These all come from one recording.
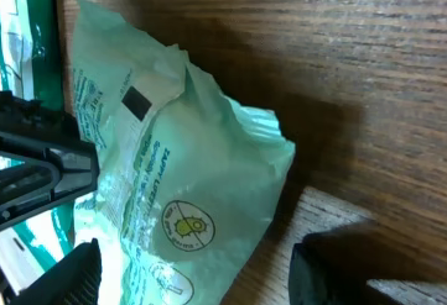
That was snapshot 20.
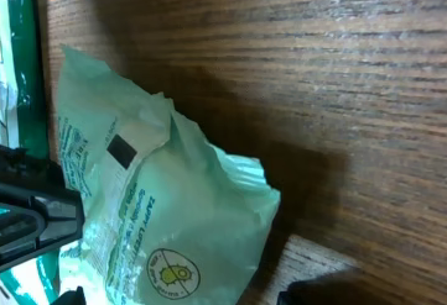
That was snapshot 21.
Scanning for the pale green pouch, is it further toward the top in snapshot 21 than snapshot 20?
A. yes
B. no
B.
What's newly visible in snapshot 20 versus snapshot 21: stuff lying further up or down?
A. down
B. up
A.
